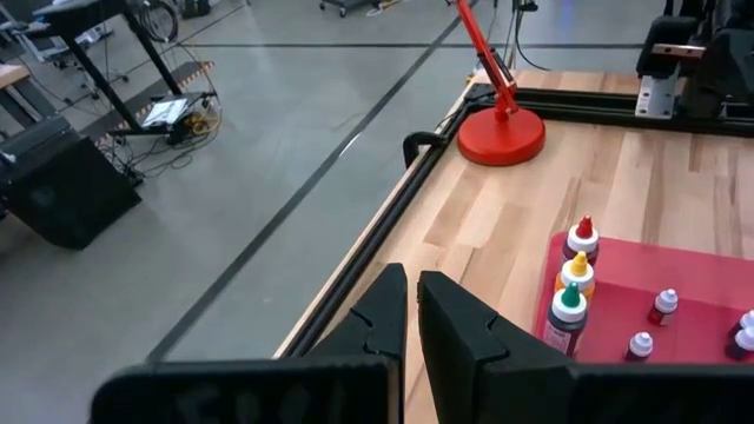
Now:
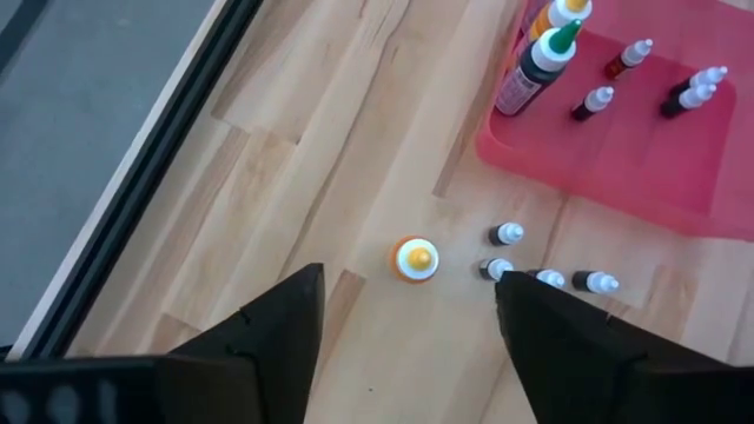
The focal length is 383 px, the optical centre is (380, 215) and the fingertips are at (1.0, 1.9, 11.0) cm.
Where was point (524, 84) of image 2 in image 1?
[557, 334]
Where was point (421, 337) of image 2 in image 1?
out of view
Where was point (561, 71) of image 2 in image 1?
[583, 321]
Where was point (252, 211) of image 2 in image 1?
out of view
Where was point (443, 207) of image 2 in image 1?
out of view
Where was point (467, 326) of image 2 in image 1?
out of view
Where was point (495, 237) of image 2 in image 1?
out of view
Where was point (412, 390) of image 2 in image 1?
out of view
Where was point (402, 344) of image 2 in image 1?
out of view
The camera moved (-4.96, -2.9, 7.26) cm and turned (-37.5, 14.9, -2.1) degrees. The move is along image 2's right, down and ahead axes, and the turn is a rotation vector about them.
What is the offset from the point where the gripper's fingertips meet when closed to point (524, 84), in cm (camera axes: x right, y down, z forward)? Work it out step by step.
Match in image 1: (557, 334)
Lens distortion: small
Without the rotation = (557, 334) rotated by (37.5, -14.9, 2.1) degrees = (446, 78)
Shift in x = 446 - 524 = -78 px
Pixels from centre = 446 - 380 = 66 px
Depth = (focal length · move right - pixels from centre · move ahead) / shift = (383 · (-4.96) - 66 · 7.26) / (-78) = (-1899.68 - 479.16) / (-78) = -2378.84 / (-78) = 30.5 cm
Right of the camera = (x - centre x) · depth / focal length = (524 - 380) · 30.5 / 383 = 11.5 cm
Down from the camera = (y - centre y) · depth / focal length = (84 - 215) · 30.5 / 383 = -10.4 cm
Offset = (right, down, depth) - fingertips = (11.5, -10.4, 30.5) - (1.0, 1.9, 11.0) = (10.5, -12.3, 19.5) cm
Would closing now pinch that exact spot? no
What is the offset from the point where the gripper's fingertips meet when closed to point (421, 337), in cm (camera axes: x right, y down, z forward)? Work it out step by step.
Match in image 1: out of view, so can't triangulate
Estimated depth ≈ 33.8 cm
Right of the camera = (x - centre x) · depth / focal length = (421 - 380) · 33.8 / 383 = 3.6 cm
Down from the camera = (y - centre y) · depth / focal length = (337 - 215) · 33.8 / 383 = 10.8 cm
Offset = (right, down, depth) - fingertips = (3.6, 10.8, 33.8) - (1.0, 1.9, 11.0) = (2.6, 8.9, 22.8) cm
Would closing now pinch that exact spot? no
